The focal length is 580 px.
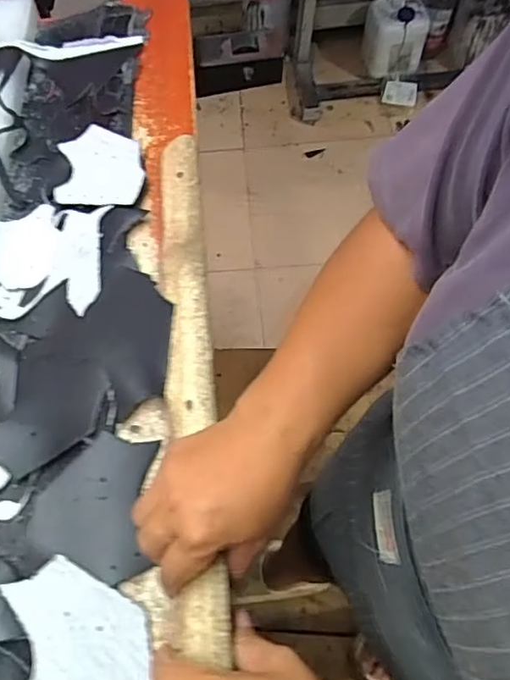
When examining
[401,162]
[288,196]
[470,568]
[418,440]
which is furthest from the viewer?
[288,196]

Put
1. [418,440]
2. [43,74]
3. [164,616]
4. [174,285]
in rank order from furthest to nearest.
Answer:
[43,74]
[174,285]
[164,616]
[418,440]

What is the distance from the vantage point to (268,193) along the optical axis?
1877mm

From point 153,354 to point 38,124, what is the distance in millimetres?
364

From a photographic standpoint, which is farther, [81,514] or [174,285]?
[174,285]

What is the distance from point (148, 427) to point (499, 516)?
299 millimetres

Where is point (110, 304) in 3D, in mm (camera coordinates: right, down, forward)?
(-132, -33, 519)

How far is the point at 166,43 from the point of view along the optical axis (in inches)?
27.14

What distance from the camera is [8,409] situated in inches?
19.61

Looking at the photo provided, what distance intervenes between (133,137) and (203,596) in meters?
0.470

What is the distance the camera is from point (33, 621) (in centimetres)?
41.7

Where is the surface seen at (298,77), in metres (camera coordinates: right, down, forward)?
(0.151, -0.928, 2.025)

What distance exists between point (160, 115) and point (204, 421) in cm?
37.6

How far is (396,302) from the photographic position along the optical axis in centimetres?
39.7

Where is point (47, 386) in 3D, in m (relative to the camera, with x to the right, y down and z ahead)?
(-0.185, 0.041, 0.504)

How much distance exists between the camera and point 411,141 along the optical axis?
378 mm

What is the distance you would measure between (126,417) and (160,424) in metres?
0.029

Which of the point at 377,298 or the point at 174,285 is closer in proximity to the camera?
the point at 377,298

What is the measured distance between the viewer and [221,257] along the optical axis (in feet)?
5.776

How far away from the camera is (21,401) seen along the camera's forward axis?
1.639 feet

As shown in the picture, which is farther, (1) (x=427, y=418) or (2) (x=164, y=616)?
(2) (x=164, y=616)

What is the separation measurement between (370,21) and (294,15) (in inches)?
12.97

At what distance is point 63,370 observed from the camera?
0.506 meters
